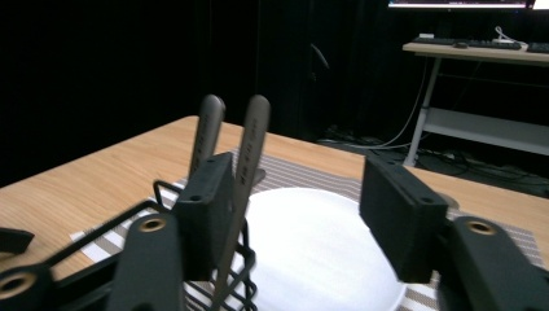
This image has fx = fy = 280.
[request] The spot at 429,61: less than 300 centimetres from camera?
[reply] Yes.
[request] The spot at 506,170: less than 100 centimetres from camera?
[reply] No.
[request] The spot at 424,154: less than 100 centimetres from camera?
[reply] No.
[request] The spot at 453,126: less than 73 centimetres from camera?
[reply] No.
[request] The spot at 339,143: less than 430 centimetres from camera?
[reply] Yes.
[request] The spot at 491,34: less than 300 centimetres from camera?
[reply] Yes.
